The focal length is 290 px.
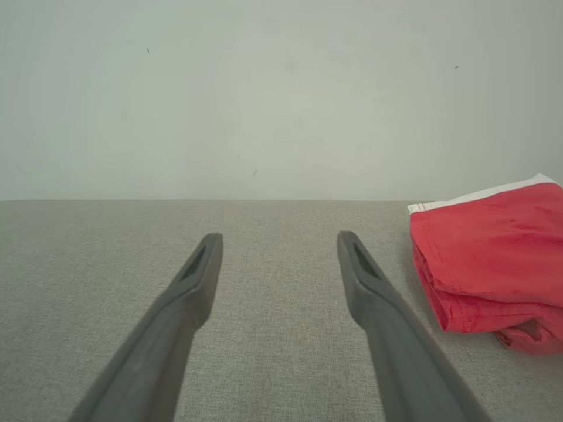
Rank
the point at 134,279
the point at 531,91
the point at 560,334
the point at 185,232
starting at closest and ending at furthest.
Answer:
the point at 560,334
the point at 134,279
the point at 185,232
the point at 531,91

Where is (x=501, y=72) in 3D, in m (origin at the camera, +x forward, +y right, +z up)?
(0.523, 0.402, 0.254)

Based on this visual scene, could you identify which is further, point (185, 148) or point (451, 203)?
point (185, 148)

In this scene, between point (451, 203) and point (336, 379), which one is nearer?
point (336, 379)

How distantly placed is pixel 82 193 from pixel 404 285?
0.760m

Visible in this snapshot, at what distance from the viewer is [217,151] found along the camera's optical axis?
64.1cm

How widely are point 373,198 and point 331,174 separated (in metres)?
0.111

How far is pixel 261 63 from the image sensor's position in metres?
0.565

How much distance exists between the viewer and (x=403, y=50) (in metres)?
0.530

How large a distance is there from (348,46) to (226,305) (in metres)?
0.502

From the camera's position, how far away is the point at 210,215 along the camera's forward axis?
0.438 m

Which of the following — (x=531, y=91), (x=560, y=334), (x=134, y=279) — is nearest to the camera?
(x=560, y=334)

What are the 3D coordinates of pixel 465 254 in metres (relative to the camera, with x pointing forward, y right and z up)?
(0.234, 0.155, -0.036)

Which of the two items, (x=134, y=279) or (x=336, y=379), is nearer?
(x=336, y=379)

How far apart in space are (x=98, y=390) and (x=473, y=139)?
0.691m

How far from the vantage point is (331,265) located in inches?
12.25

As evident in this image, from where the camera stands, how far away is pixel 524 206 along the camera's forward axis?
0.261 m

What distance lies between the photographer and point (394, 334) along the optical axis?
0.069 m

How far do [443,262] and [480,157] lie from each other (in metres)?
0.469

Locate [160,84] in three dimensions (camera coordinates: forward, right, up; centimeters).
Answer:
(60.0, -24.0, 25.1)

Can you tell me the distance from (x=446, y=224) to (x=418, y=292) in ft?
0.240

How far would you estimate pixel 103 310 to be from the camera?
26.4cm

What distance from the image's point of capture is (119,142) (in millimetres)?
657
